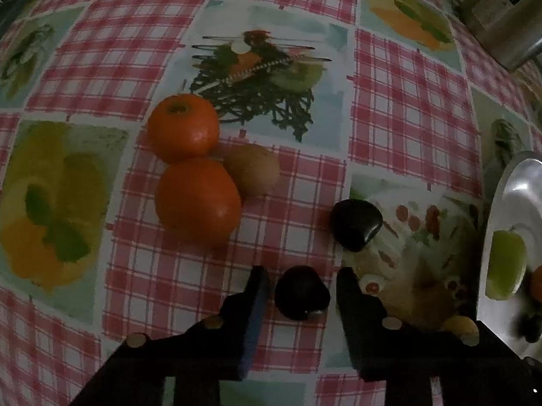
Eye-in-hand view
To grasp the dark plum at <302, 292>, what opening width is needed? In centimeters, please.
2.5 cm
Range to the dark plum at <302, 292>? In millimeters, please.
114 mm
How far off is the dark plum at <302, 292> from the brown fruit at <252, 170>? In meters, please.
0.060 m
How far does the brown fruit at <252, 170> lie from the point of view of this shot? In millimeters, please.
117 mm
